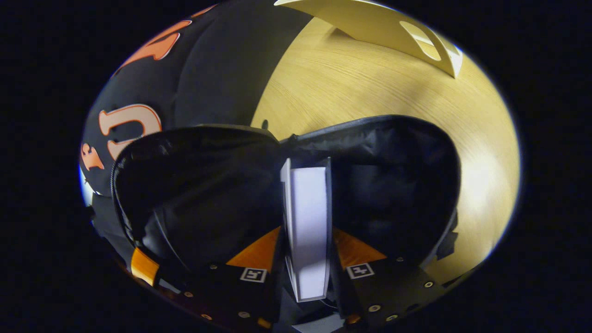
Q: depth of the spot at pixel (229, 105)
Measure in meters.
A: It's 0.452 m away.
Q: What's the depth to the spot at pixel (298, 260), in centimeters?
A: Maybe 9.7 cm.
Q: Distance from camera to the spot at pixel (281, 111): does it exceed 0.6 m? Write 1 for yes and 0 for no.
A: 0
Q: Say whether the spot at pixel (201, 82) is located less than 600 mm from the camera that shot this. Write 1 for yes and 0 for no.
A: 1
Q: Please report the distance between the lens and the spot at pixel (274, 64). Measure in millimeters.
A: About 391 mm.
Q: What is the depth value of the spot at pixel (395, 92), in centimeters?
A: Somewhere near 14.0 cm.
